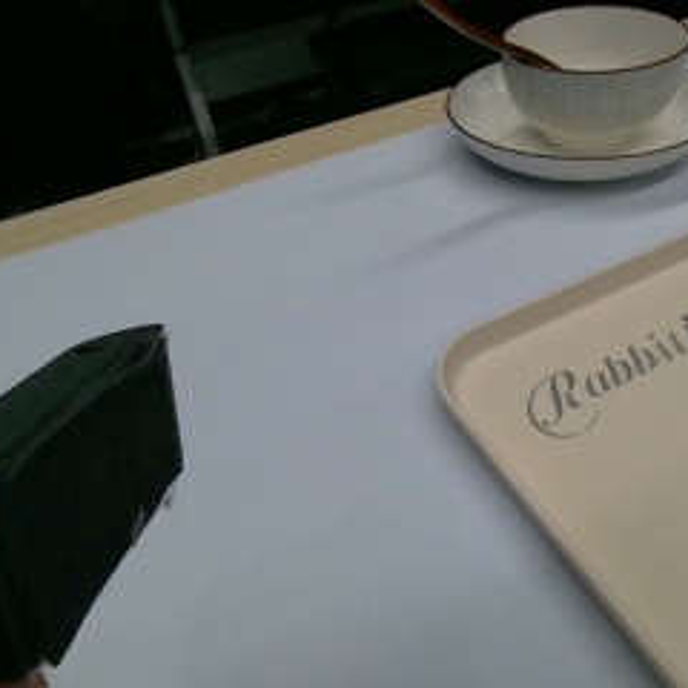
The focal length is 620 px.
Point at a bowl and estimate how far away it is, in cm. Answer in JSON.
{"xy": [620, 50], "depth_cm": 41.8}
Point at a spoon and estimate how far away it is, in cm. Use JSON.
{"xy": [505, 50], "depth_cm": 35.3}
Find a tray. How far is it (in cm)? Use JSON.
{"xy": [614, 391], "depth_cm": 26.6}
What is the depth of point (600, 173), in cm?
36.8
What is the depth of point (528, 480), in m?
0.24
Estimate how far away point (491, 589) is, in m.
0.21
